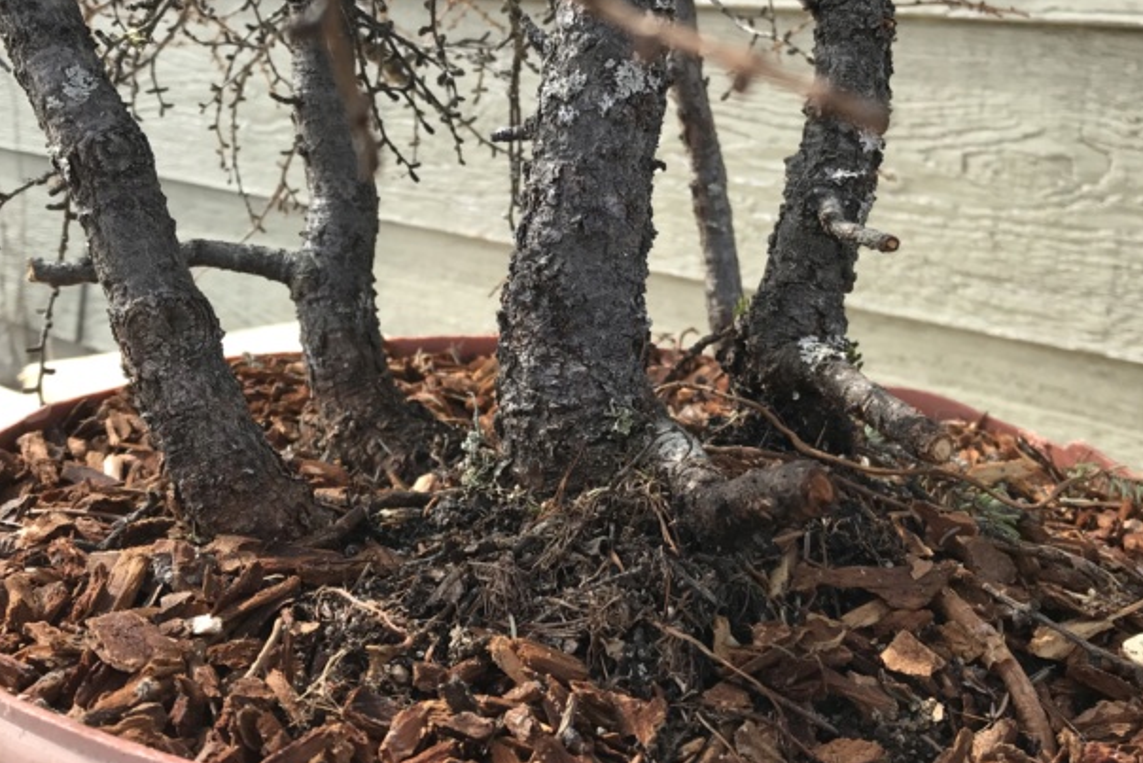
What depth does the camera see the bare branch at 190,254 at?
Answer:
69.2 centimeters
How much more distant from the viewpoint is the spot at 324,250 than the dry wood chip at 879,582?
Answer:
12.6 centimeters
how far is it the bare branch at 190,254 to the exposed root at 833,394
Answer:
22.9 centimeters
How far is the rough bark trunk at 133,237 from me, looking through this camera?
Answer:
63.1 centimeters
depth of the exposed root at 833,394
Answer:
61.8 centimeters
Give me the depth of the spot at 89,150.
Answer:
62.2 centimeters
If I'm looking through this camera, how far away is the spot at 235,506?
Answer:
64.0 centimeters
